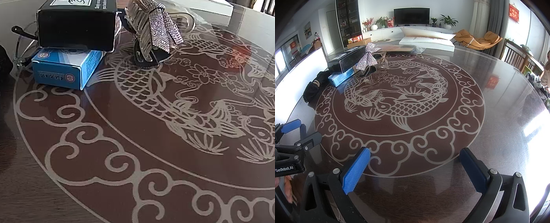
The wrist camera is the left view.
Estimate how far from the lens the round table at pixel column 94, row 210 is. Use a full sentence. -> Along the camera's viewing axis, the round table at pixel column 94, row 210 is 11.5 centimetres out.
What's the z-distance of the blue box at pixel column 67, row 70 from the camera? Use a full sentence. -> As far as I can tell, the blue box at pixel column 67, row 70 is 16.9 centimetres from the camera.
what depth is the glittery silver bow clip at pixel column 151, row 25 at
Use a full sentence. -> The glittery silver bow clip at pixel column 151, row 25 is at a depth of 20.0 centimetres.
